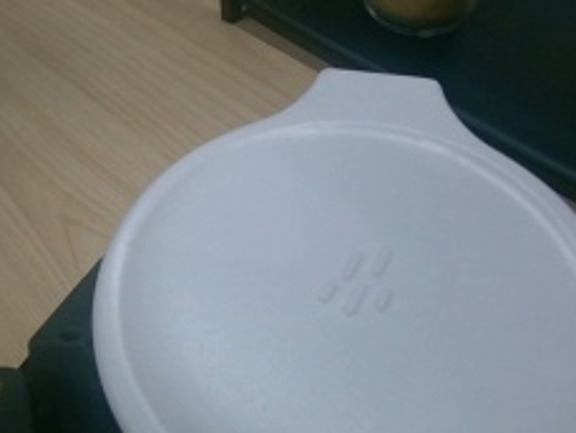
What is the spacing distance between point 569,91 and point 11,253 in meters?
0.315

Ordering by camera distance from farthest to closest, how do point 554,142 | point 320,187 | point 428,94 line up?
1. point 554,142
2. point 428,94
3. point 320,187

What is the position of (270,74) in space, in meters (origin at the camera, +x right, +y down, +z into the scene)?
(-0.011, -0.091, 0.356)

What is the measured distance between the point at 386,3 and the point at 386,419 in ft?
1.085

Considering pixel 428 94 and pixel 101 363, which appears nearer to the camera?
pixel 101 363

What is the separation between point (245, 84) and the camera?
349 millimetres

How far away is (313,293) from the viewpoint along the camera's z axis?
0.246ft

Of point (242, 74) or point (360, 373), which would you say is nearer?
point (360, 373)

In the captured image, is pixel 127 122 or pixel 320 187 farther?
pixel 127 122

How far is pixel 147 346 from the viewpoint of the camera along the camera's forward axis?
69 millimetres

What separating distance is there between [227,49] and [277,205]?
31.7 cm

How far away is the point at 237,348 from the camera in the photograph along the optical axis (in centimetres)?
6.9

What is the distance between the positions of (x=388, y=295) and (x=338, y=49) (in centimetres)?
30.3

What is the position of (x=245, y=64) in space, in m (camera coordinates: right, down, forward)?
(-0.028, -0.100, 0.364)

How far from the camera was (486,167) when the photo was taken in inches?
3.49

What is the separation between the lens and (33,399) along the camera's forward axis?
0.234ft

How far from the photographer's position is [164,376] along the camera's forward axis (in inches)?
2.60

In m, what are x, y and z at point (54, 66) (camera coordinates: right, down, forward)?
(-0.155, -0.099, 0.363)

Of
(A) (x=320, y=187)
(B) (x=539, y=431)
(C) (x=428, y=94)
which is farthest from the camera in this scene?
(C) (x=428, y=94)

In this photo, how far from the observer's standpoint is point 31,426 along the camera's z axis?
0.060 meters

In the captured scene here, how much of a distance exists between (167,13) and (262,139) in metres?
0.359

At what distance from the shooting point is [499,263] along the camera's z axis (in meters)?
0.078

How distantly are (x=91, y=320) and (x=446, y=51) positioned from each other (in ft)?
1.078
